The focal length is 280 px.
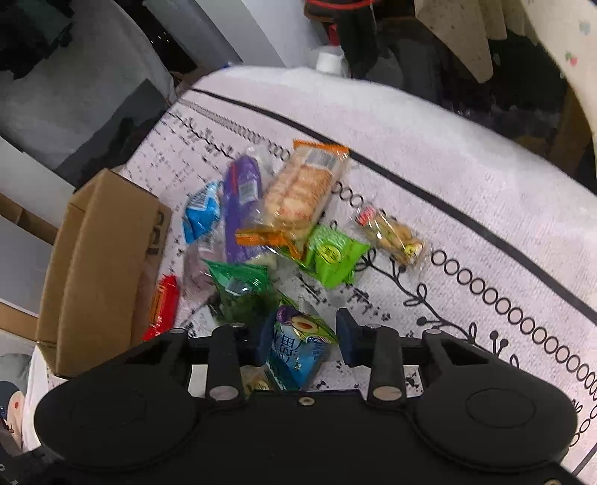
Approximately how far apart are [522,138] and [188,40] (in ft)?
5.06

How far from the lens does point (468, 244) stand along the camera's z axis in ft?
0.50

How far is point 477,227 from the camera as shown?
0.15 meters

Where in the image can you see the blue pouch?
[295, 351]

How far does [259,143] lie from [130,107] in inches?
70.21

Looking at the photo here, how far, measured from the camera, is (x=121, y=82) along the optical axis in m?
1.30

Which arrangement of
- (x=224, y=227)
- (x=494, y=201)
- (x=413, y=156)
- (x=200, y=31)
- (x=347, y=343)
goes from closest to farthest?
(x=347, y=343) → (x=494, y=201) → (x=413, y=156) → (x=224, y=227) → (x=200, y=31)

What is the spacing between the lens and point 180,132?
1.221 ft

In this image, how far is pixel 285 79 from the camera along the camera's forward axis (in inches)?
11.36

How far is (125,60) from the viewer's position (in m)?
1.23

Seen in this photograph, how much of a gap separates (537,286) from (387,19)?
2.004 ft

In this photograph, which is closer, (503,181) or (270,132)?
(503,181)

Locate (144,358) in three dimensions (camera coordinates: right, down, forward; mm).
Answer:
(-50, 35, 70)

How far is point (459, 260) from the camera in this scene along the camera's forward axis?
154 millimetres

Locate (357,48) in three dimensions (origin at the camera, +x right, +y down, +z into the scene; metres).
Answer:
(0.118, -0.452, 0.512)

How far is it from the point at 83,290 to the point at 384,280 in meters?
0.24

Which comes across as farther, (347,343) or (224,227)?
(224,227)

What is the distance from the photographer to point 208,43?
3.296 ft
